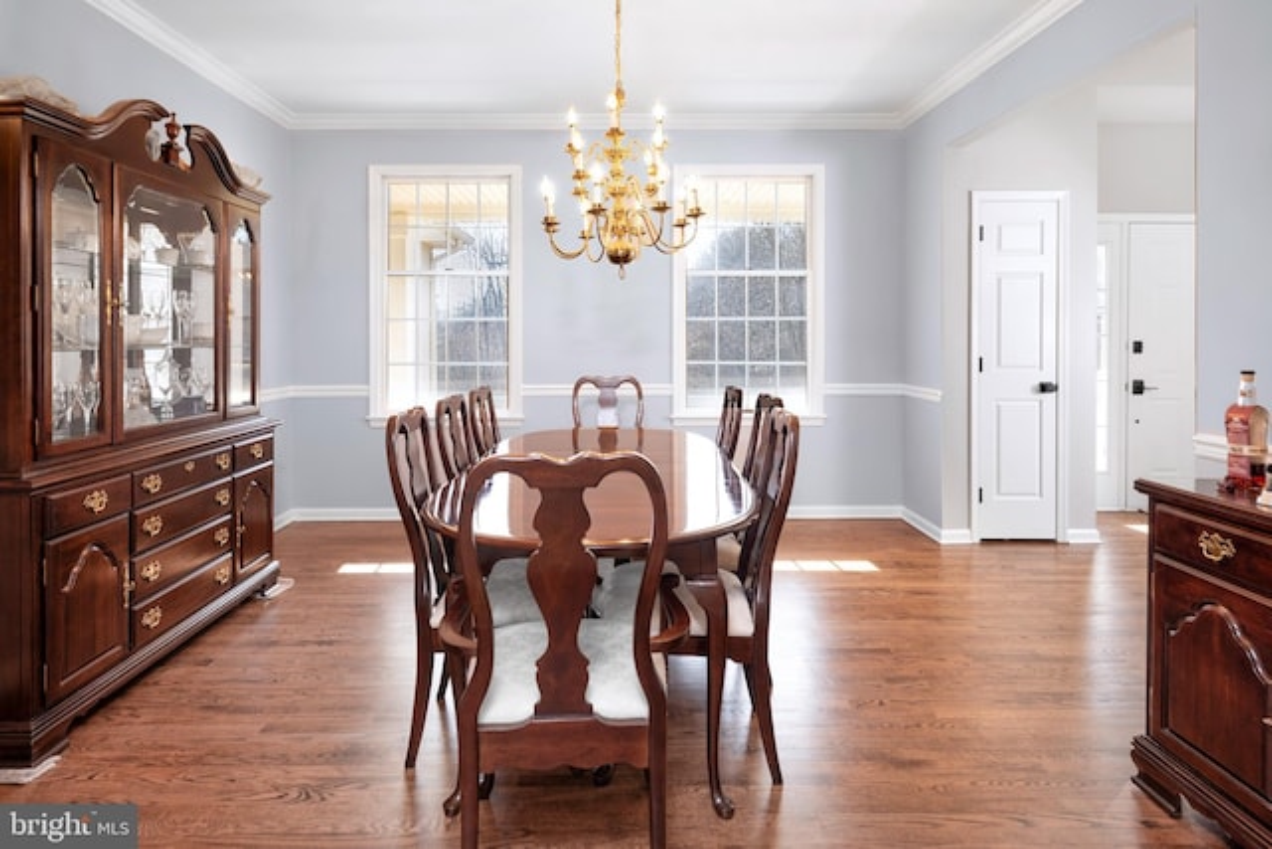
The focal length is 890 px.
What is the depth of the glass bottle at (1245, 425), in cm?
216.0
